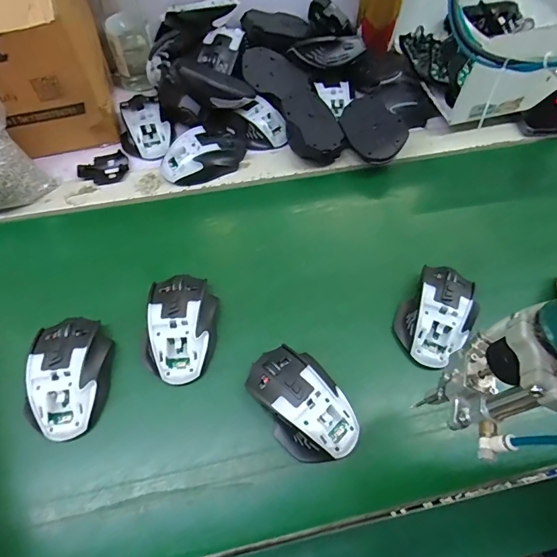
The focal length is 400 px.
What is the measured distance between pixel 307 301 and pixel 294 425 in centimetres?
41.1

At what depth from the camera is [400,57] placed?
64.8 centimetres

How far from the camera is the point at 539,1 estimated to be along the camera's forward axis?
1.904 ft

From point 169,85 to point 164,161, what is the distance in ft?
0.379

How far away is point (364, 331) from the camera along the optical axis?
721mm

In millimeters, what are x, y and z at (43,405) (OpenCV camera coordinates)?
(-214, 116, 366)

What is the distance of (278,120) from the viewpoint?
0.569 m

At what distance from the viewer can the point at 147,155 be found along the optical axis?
55.2 cm

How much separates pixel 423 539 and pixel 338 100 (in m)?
0.535

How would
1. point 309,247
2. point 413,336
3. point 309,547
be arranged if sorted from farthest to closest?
point 309,247, point 413,336, point 309,547

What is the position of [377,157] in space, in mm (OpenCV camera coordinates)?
(126, -156, 516)

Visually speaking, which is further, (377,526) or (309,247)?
(309,247)

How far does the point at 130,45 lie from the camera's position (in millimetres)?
613

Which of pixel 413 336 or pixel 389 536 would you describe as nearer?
pixel 389 536

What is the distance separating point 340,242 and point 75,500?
0.505 m

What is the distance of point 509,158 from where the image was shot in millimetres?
606

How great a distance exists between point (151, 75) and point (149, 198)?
0.632ft

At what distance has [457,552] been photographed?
340 millimetres

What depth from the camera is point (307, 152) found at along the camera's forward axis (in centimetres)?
51.8

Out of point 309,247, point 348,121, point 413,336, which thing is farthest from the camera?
point 309,247

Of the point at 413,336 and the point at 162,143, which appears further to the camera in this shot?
the point at 162,143

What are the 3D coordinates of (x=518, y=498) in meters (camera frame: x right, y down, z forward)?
(0.205, 0.188, 0.343)

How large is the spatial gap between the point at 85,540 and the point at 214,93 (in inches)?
19.60
